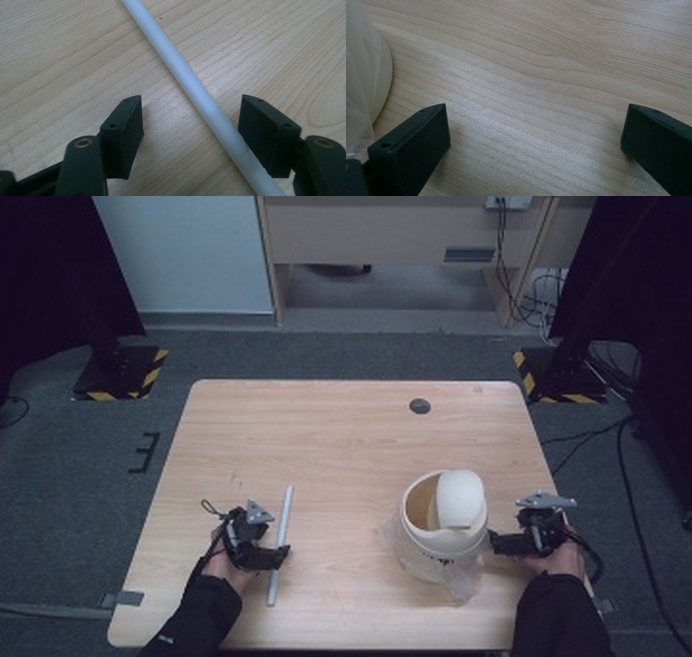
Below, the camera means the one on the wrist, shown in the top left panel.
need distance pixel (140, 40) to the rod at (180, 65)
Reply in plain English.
Pixel (140, 40) and the rod at (180, 65) sit about 3.7 cm from each other.
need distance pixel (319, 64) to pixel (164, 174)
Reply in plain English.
Pixel (319, 64) and pixel (164, 174) sit about 13.0 cm from each other.
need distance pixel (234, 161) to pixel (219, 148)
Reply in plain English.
Pixel (234, 161) and pixel (219, 148) sit about 1.1 cm from each other.
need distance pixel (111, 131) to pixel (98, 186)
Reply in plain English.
Pixel (111, 131) and pixel (98, 186) sit about 2.1 cm from each other.
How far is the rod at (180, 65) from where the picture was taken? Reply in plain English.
Measured from the camera, the rod at (180, 65) is 11.7 cm away.
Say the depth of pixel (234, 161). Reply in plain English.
The camera sees pixel (234, 161) at a depth of 10.4 cm.
